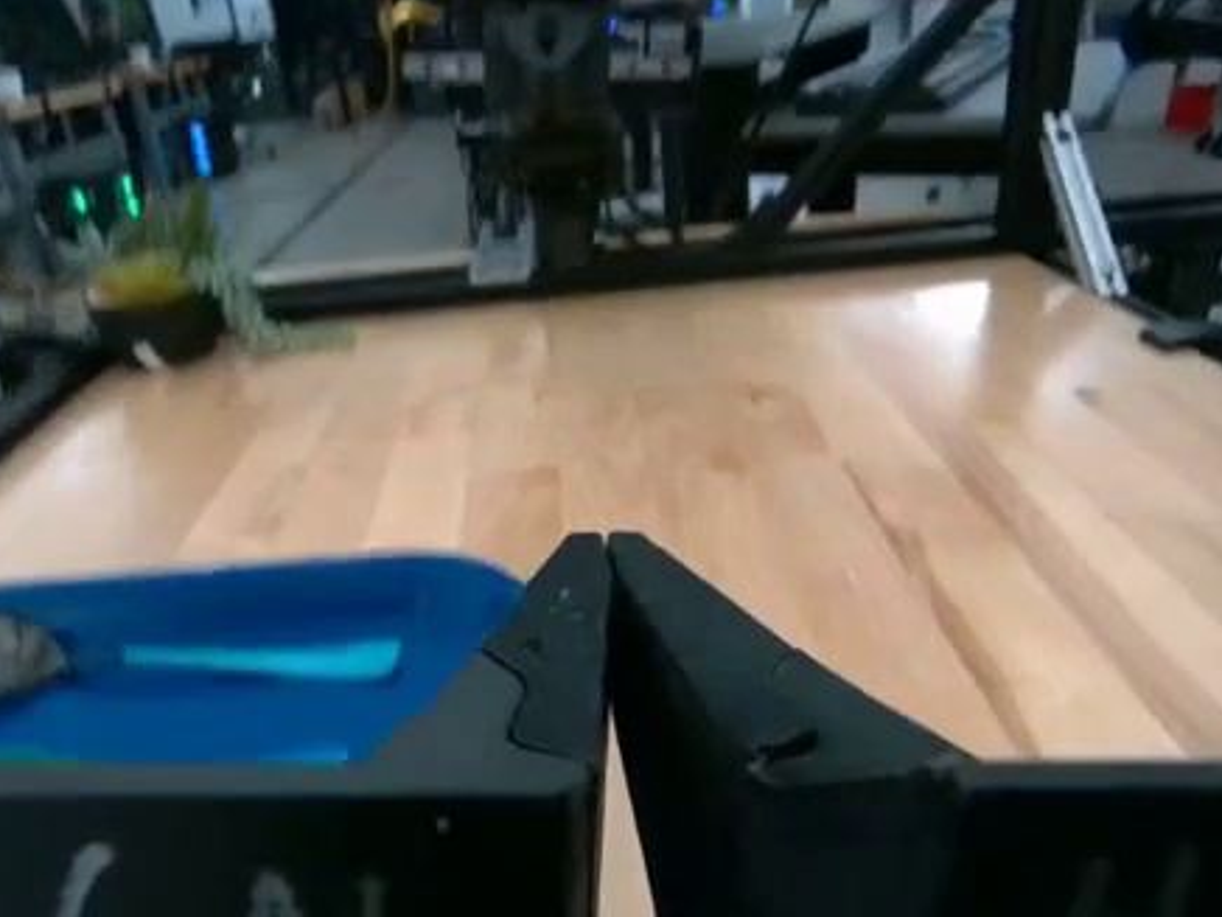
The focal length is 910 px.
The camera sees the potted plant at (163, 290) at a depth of six hundred fifty-eight millimetres.
